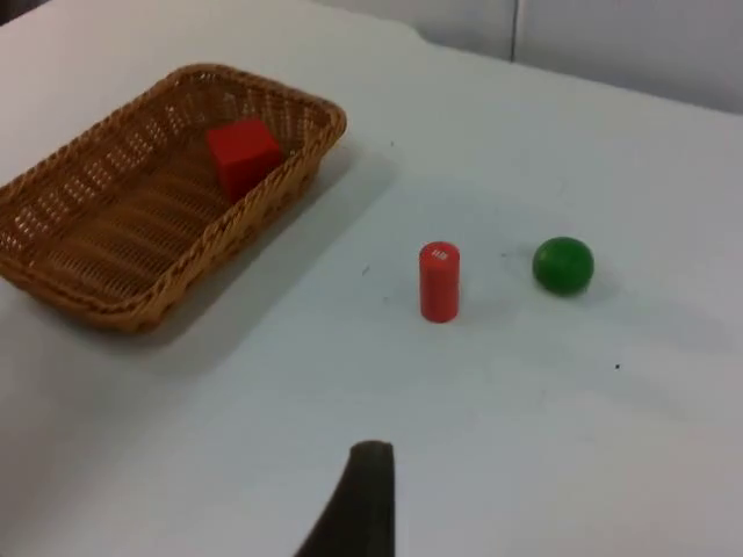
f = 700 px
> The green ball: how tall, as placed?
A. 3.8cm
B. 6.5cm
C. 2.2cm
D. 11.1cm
A.
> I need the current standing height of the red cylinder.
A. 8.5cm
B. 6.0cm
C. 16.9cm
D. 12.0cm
B.
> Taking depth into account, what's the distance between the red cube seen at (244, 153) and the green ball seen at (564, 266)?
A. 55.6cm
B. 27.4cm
B.
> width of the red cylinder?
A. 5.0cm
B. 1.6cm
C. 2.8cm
C.
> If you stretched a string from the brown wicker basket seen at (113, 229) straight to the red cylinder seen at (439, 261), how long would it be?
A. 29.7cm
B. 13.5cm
A.
